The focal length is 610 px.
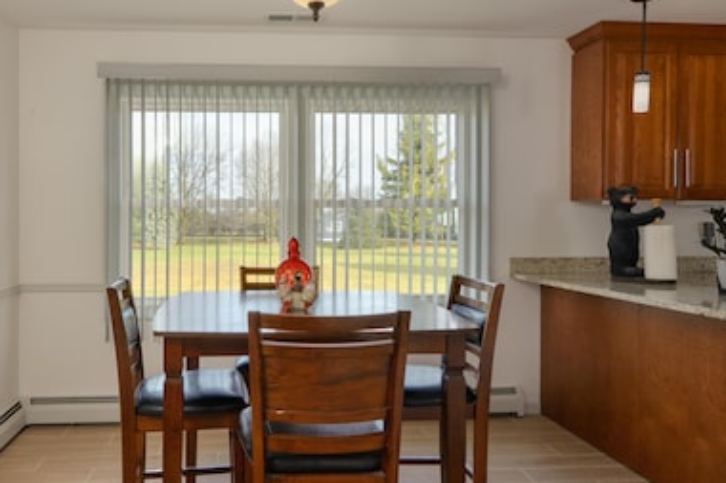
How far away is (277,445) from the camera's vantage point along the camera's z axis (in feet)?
5.28

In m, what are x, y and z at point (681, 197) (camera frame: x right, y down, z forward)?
(1.80, -0.26, 3.83)

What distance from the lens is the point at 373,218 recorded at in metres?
3.77

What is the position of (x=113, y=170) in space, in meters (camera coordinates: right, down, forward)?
(-1.48, -0.42, 3.46)

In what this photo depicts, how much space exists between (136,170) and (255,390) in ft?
7.75

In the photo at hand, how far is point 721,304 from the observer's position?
2.55 meters

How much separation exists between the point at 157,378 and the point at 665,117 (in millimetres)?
3158

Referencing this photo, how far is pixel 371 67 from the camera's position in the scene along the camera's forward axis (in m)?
3.73

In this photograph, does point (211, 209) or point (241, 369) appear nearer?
point (241, 369)

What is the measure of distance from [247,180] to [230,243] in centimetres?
39

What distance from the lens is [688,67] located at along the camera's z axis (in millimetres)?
3793

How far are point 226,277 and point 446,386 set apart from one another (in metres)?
2.01

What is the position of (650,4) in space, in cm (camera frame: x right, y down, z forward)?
(149, -125, 346)

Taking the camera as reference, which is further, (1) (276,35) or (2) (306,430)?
(1) (276,35)

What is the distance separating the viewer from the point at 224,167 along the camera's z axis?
141 inches

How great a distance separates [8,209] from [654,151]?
370 centimetres

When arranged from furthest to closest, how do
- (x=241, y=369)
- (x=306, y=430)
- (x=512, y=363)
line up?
(x=512, y=363) > (x=241, y=369) > (x=306, y=430)

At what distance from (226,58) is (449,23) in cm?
133

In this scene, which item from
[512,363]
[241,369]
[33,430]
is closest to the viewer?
[241,369]

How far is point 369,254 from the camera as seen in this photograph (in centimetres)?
378

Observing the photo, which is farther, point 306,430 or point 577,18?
point 577,18

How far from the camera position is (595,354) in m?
3.47

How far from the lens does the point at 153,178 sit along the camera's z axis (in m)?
3.53
